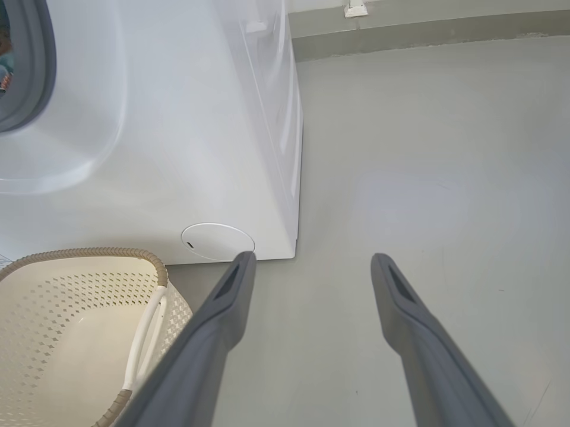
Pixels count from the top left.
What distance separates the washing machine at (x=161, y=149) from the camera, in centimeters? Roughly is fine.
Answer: around 29 cm
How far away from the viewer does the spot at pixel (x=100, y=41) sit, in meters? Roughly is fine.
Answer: around 0.23 m
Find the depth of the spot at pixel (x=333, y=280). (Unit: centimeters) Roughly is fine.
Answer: around 43 cm
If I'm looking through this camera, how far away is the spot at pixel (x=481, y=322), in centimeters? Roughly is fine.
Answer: around 35 cm
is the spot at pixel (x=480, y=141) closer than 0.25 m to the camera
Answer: no
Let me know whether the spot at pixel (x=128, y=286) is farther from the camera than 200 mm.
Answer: yes
